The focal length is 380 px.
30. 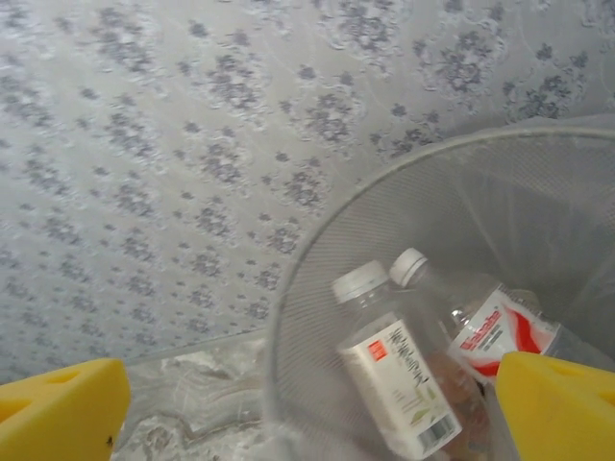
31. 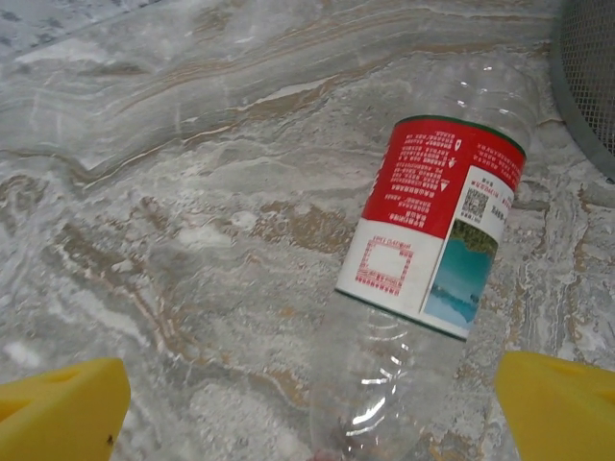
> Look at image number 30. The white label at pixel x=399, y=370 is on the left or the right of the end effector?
Right.
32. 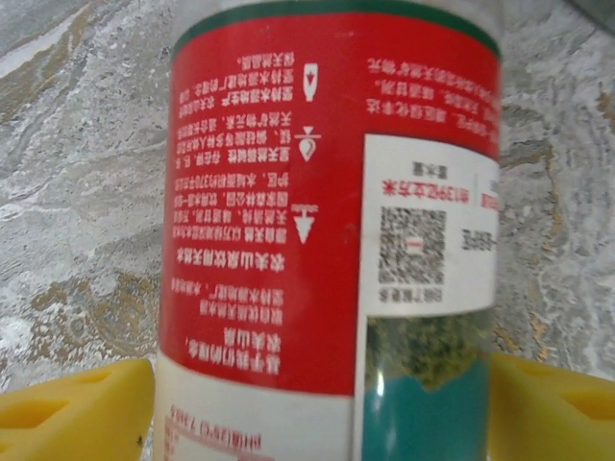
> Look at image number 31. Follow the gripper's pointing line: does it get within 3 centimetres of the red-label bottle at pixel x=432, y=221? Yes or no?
No.
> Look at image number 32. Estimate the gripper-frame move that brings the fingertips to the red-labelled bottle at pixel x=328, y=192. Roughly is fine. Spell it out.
Zero centimetres to the right, six centimetres up and two centimetres back.
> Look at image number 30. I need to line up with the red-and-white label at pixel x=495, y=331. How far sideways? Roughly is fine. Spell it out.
Thirteen centimetres to the right.
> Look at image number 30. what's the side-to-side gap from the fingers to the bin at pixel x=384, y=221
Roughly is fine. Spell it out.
Six centimetres to the right.
